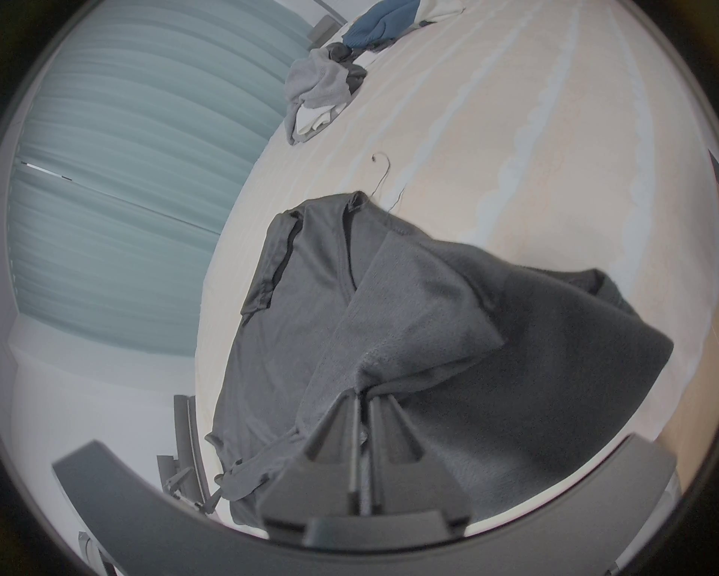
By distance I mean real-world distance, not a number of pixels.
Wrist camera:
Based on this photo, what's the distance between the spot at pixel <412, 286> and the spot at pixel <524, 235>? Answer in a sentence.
The actual distance between the spot at pixel <412, 286> and the spot at pixel <524, 235> is close to 2.6 in.
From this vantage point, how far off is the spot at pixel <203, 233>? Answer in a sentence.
Along the camera's viewing axis, the spot at pixel <203, 233> is 49.1 in out.
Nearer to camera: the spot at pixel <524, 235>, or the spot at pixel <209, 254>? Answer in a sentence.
Measured from the camera, the closer of the spot at pixel <524, 235> and the spot at pixel <209, 254> is the spot at pixel <524, 235>.
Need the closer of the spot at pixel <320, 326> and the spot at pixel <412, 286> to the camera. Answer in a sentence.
In the depth comparison of the spot at pixel <320, 326> and the spot at pixel <412, 286>, the closer one is the spot at pixel <412, 286>.
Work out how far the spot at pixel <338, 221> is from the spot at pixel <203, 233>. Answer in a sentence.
The straight-line distance between the spot at pixel <338, 221> and the spot at pixel <203, 233> is 65.5 in.
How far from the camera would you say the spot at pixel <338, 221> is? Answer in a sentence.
The depth of the spot at pixel <338, 221> is 6.5 in.
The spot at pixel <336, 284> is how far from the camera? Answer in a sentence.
From the viewpoint of this photo, the spot at pixel <336, 284> is 6.2 in away.
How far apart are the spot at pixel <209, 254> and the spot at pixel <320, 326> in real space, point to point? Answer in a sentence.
distance from the spot at pixel <209, 254> to the spot at pixel <320, 326> is roughly 69.0 in
